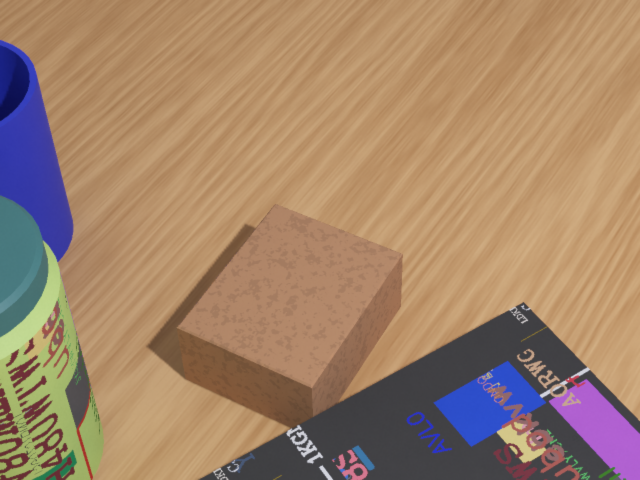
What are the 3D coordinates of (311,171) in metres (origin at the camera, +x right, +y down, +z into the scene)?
(-0.004, -0.036, 0.657)

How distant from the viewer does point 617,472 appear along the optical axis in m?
0.505

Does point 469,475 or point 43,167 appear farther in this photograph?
point 43,167

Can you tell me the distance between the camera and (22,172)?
56.7cm

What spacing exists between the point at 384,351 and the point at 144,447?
4.58 inches

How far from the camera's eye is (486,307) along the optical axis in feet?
1.949

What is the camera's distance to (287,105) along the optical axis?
69.2cm

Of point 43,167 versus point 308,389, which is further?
point 43,167

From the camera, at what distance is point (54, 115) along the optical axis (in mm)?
691

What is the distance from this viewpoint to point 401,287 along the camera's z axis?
58.4cm

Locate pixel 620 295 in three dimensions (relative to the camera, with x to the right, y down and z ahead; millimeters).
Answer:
(141, 26, 597)

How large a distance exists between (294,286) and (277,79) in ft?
0.616

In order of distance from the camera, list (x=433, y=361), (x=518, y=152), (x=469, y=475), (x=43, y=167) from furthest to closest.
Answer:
(x=518, y=152) > (x=43, y=167) > (x=433, y=361) > (x=469, y=475)

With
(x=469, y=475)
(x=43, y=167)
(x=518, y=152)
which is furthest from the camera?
(x=518, y=152)

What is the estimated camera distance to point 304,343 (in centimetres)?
53.4

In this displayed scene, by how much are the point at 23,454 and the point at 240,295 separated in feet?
0.392

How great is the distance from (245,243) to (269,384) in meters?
0.071

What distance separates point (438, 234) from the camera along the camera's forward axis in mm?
626

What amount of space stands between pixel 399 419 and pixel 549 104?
23.8 cm

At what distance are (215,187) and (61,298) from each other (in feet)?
0.646

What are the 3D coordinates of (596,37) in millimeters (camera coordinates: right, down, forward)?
(158, -116, 724)

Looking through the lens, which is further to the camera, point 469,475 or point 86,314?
point 86,314

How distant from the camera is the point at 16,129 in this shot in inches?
21.67
